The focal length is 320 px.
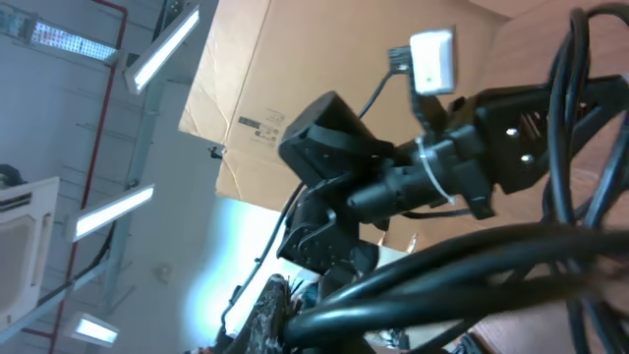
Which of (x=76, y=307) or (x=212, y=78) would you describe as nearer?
(x=212, y=78)

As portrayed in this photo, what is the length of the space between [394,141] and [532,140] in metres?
0.816

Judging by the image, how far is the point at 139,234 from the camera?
332.7 centimetres

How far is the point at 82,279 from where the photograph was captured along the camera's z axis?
3062 millimetres

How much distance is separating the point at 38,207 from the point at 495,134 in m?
2.450

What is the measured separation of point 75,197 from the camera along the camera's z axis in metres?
2.983

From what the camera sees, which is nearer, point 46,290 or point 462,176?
point 462,176

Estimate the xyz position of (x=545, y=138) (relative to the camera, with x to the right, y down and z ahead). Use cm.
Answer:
(15.8, -2.5, 21.4)

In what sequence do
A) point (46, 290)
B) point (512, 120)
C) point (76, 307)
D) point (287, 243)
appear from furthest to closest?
point (76, 307) > point (46, 290) > point (287, 243) > point (512, 120)

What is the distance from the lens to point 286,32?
1.012 m

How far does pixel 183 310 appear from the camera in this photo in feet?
11.155

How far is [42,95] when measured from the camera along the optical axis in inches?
104.66

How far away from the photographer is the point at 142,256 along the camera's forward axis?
11.003 feet

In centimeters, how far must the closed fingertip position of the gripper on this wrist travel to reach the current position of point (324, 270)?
22.6

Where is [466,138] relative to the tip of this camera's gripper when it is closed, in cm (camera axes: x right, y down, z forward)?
(10.3, -6.0, 11.7)

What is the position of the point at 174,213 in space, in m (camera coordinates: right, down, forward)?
(-1.415, 0.397, 3.278)

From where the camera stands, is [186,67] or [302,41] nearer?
[302,41]

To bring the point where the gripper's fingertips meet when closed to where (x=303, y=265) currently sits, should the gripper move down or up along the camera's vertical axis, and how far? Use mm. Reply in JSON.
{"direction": "down", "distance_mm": 53}

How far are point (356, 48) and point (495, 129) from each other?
2.850ft

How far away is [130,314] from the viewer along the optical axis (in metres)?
3.439

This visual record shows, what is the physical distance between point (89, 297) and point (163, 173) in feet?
5.266

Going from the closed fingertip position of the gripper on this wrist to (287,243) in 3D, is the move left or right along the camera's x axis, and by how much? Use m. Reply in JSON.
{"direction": "left", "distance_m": 0.023}

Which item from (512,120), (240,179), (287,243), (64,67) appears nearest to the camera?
(512,120)

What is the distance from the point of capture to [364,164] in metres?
0.268

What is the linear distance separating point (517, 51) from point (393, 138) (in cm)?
39.2

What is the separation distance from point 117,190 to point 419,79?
11.326 ft

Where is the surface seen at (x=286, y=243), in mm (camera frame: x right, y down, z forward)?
(-24, 66, 308)
